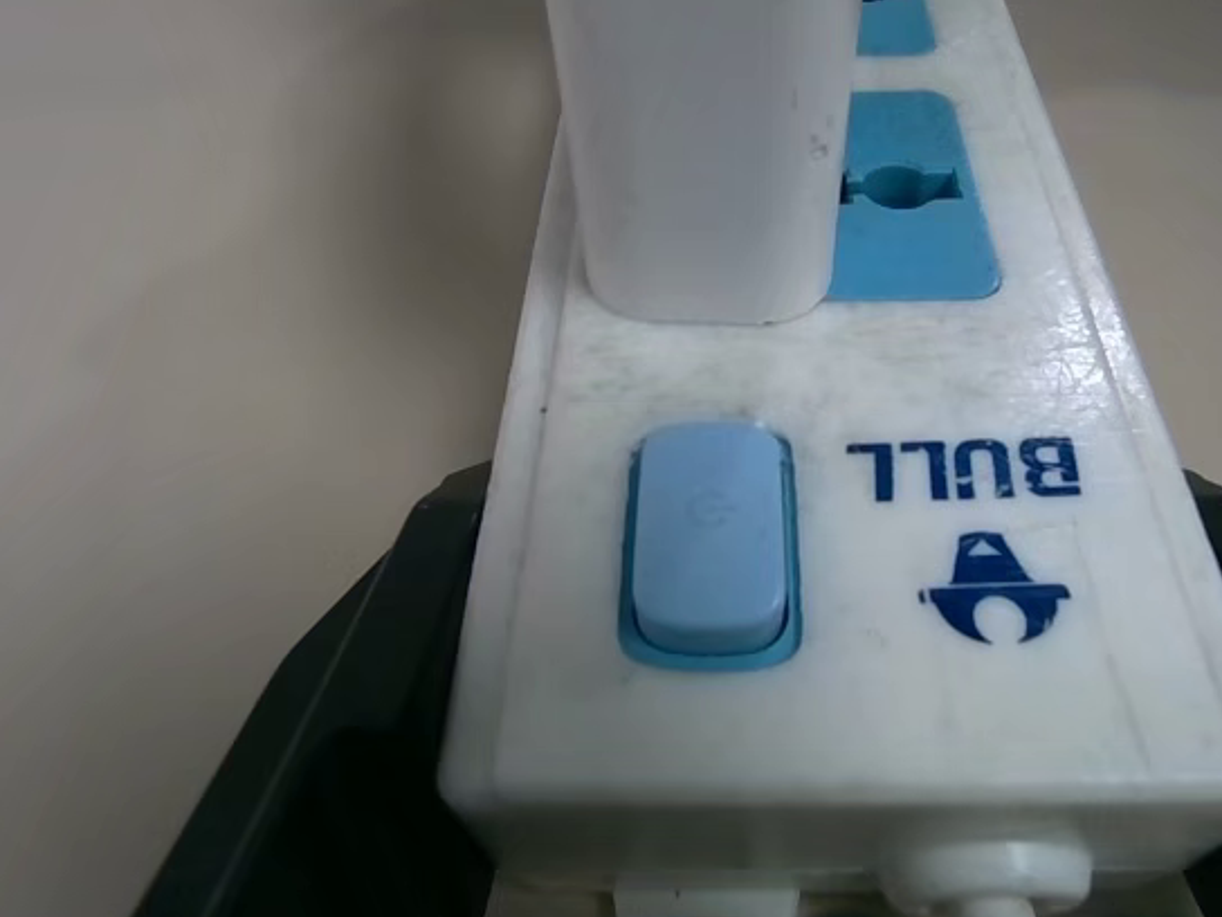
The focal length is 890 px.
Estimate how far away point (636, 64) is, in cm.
6.3
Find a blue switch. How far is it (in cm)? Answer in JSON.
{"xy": [710, 549], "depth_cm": 6.4}
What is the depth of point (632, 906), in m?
0.07
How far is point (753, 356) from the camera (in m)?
0.08
